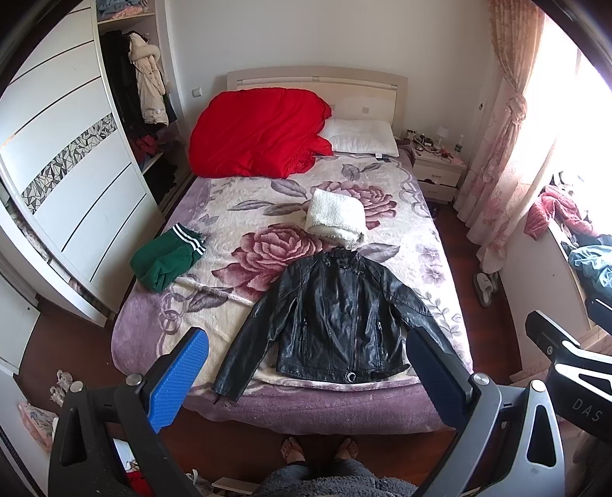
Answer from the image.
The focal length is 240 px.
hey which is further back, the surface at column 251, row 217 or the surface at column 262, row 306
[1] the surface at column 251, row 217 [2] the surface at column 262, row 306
[1] the surface at column 251, row 217
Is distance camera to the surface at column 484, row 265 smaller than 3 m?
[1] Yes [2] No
[1] Yes
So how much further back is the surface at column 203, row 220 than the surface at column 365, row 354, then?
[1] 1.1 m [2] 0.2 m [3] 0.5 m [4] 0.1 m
[3] 0.5 m
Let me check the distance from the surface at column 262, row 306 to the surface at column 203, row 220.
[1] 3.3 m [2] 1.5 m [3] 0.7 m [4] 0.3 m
[3] 0.7 m
